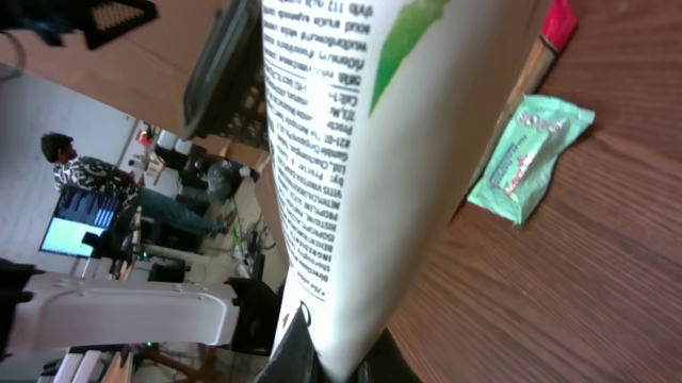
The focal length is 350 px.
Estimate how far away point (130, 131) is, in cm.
338.6
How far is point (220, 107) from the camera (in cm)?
40.1
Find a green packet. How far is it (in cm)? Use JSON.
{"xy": [548, 122], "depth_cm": 32.4}
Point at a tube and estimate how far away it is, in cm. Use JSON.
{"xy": [391, 72], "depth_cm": 4.8}
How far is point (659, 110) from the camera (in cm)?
28.7
